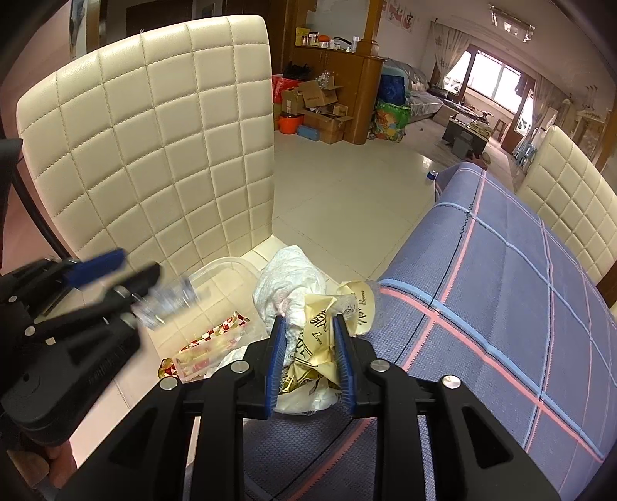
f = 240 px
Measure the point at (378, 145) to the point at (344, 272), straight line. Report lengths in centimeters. Roughly 154.4 centimeters.
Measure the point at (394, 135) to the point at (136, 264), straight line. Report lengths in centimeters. Roughly 246.6 centimeters.
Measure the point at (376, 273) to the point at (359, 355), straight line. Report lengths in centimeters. Roughly 109.6 centimeters.
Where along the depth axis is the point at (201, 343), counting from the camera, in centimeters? Approximately 35.9 centimeters.
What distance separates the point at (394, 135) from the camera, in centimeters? 205.8 centimeters.
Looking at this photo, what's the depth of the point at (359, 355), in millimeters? About 85 millimeters from the camera.
